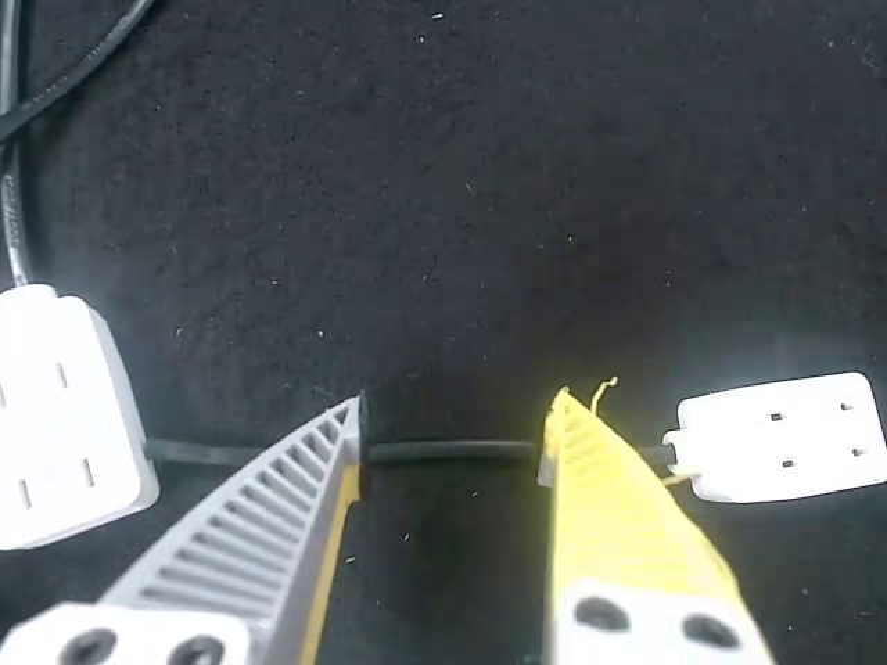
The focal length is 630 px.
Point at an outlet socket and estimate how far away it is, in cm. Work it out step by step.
Location: (783, 434)
Endpoints: (764, 384), (784, 500)
Size in pixels = sqrt((784 - 764)**2 + (500 - 384)**2) = 118 px
True size ~ 3.0 cm
Depth = focal length * true size / size in pixels = 630 * 3.0 / 118 = 16.0 cm
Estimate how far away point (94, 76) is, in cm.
18.8
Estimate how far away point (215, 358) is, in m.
0.168
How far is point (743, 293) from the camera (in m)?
0.199
